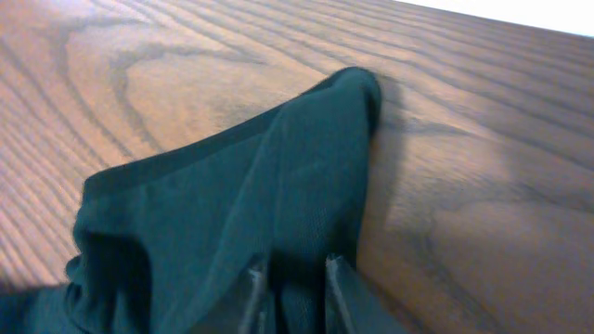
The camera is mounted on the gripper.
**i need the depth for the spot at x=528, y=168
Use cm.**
11.4

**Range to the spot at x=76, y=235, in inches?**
5.5

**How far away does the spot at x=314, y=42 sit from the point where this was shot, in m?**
0.167

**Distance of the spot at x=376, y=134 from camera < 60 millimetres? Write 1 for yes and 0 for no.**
0

